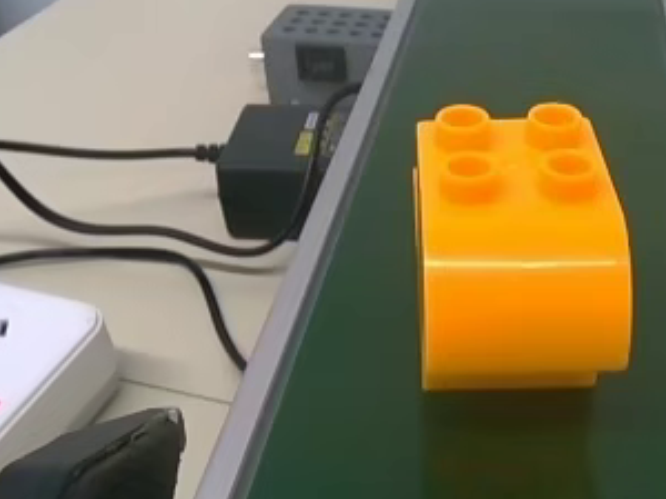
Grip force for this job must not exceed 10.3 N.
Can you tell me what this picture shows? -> An orange toy building block sits on a dark green surface with a grey edge, beside a pale table holding black cables, dark boxes and a white device.
Which is the far one, point (416, 480) or point (78, 147)? -> point (78, 147)
Range to point (442, 433)? -> 14.4 centimetres
Tell which is farther away: point (294, 118) or point (613, 258). -> point (294, 118)
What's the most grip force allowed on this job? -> 10.3 N
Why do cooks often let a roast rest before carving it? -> Resting helps the meat hold on to its juices when it is cut.
From the camera, how far is the block near (520, 249)? -> 13.5 centimetres
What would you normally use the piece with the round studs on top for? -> Building toy structures
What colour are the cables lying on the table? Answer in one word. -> Black
